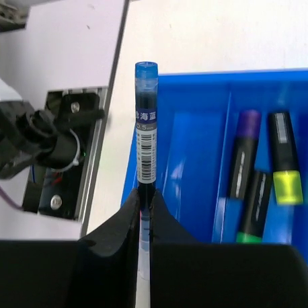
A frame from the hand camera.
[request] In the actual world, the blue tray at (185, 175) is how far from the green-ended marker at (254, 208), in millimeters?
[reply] Around 94 mm
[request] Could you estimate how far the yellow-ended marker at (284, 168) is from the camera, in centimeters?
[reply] Around 27.9 cm
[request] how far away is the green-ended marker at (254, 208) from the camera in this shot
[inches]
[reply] Around 11.0 in
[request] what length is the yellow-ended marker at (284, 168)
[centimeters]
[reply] Around 10.3 cm
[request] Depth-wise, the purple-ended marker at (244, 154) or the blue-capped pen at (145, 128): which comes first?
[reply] The blue-capped pen
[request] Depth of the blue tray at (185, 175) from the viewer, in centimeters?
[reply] Around 33.6 cm
